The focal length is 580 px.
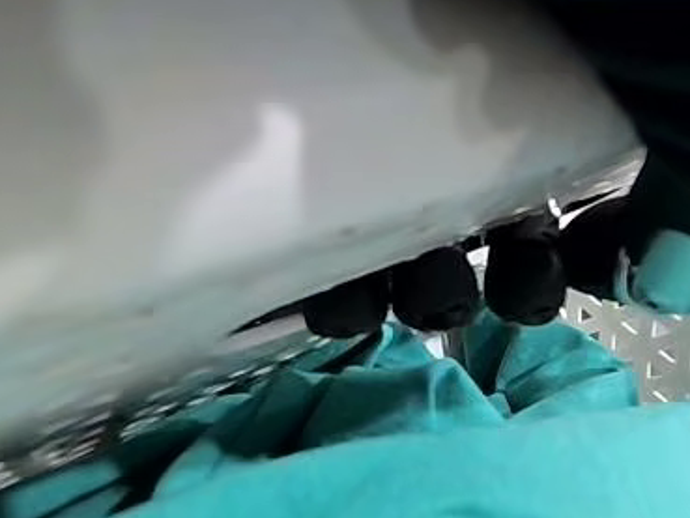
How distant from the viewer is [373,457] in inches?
3.69

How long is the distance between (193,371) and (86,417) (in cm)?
1.8

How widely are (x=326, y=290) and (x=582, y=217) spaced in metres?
0.046

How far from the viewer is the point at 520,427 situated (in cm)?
10.4

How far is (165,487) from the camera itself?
0.358 ft

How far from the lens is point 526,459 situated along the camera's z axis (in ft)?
0.320

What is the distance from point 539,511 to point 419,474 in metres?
0.020

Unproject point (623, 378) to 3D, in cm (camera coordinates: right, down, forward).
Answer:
(7.1, 3.0, 14.2)

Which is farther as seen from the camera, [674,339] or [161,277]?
[674,339]

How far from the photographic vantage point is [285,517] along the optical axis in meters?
0.088

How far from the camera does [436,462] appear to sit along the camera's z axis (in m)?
0.094

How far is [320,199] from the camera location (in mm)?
53

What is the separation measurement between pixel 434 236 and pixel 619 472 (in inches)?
2.35

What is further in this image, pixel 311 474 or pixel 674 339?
pixel 674 339

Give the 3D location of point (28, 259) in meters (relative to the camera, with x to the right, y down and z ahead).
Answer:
(-0.023, 0.000, 0.046)

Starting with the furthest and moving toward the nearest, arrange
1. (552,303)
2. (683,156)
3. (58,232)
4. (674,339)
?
(674,339), (552,303), (683,156), (58,232)

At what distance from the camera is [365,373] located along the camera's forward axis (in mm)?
145

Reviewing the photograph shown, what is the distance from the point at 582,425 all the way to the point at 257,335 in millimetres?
64

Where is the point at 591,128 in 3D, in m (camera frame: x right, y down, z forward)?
(0.028, -0.015, 0.064)

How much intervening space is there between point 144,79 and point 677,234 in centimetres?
7.0

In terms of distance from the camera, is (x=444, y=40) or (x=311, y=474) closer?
(x=444, y=40)

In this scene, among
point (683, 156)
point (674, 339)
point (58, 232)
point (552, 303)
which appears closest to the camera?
point (58, 232)

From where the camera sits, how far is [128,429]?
133mm
